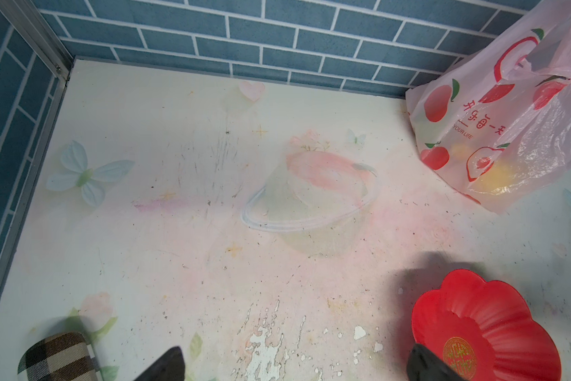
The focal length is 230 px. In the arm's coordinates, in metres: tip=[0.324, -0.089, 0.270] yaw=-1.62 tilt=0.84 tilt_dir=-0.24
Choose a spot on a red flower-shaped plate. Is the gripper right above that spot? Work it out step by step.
Red flower-shaped plate: at (474, 324)
Where the gripper would land: (259, 320)
Gap right in the picture ≈ 0.361 m
Gap up in the picture ≈ -0.011 m
Picture right, in the arm's axes = (cos(yaw), sin(yaw)) = (cos(-1.62), sin(-1.62)) = (-0.049, -0.999)
Picture up, in the arm's axes = (-sin(yaw), cos(yaw)) = (0.999, -0.049)
Move = gap right × picture right + gap up × picture up = 0.361 × (-0.049, -0.999) + (-0.011) × (0.999, -0.049) = (-0.029, -0.360) m
Goal = tip + move = (0.324, -0.089) + (-0.029, -0.360) = (0.295, -0.449) m
Distance to move = √((-0.029)² + (-0.360)²) = 0.361 m
Lined up (within 0.02 m)? 0.361 ≥ 0.02, so no
